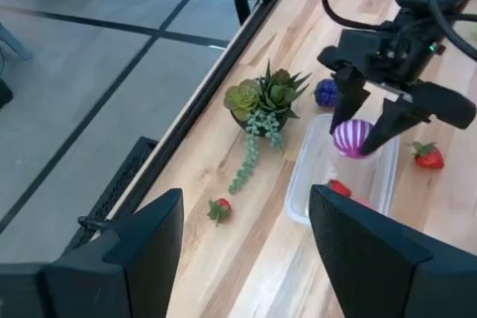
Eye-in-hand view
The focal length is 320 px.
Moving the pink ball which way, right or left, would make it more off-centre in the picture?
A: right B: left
A

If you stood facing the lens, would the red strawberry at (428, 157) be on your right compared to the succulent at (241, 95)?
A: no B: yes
A

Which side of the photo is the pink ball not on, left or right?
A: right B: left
B

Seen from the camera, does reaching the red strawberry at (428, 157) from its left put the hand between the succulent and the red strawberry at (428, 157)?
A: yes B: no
A

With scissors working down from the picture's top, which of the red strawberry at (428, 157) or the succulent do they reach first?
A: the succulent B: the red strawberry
A

